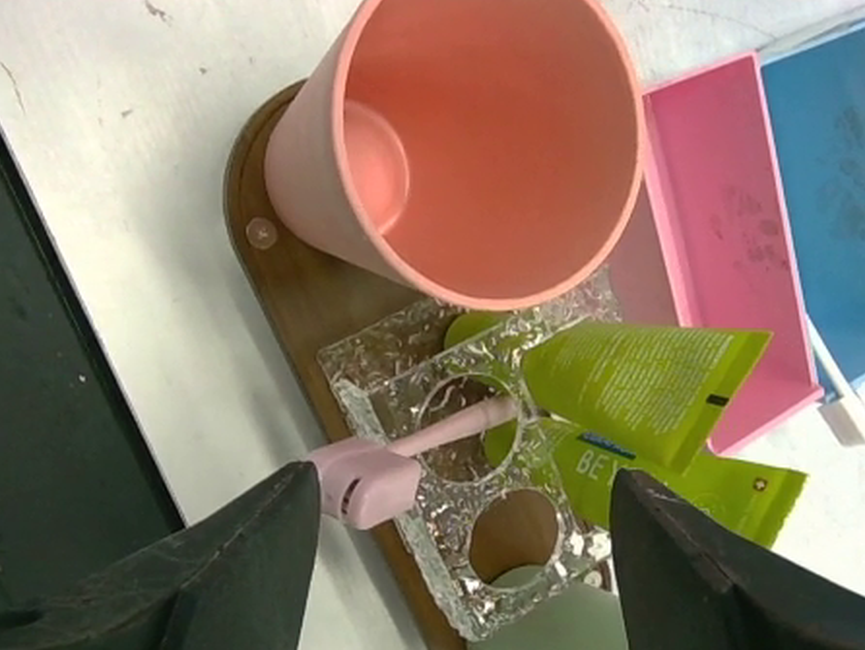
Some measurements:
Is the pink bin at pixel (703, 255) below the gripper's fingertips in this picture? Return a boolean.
False

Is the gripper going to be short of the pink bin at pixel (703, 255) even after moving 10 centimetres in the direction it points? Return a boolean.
True

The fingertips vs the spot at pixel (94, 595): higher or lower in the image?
Higher

